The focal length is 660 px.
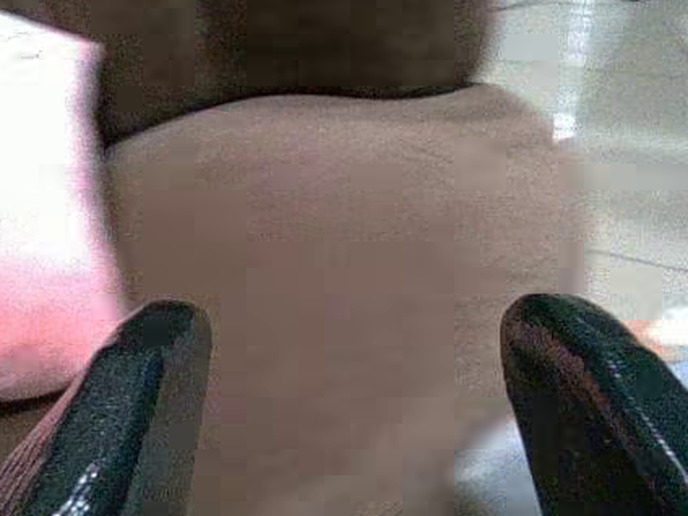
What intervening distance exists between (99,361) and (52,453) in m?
0.01

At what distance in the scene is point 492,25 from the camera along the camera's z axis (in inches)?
27.91

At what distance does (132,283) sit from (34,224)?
102 mm

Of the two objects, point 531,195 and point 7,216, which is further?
point 531,195

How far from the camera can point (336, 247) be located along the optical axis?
0.53m

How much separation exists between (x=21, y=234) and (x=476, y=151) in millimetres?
392

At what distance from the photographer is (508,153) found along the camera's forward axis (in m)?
0.62

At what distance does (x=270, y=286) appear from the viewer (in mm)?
501

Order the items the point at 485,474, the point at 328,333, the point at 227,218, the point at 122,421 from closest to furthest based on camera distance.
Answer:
the point at 122,421 → the point at 485,474 → the point at 328,333 → the point at 227,218

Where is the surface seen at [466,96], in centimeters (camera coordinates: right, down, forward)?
(12.8, -17.1, 72.0)

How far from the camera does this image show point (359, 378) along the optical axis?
44.8cm

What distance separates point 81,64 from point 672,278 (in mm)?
821

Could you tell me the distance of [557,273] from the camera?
0.53 m

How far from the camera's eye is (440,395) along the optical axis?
44.8 cm

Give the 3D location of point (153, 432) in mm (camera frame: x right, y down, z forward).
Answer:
(-19, 18, 66)

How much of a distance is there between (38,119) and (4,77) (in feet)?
0.15

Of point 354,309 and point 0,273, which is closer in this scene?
point 0,273

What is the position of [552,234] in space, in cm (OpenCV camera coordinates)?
(16.8, -1.9, 55.5)

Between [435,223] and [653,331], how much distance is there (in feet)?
0.57

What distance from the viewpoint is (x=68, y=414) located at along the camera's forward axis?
0.06 meters

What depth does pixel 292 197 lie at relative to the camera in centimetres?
57.9

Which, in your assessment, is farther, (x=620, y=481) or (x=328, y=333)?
(x=328, y=333)

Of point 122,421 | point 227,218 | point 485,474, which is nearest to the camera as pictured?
point 122,421
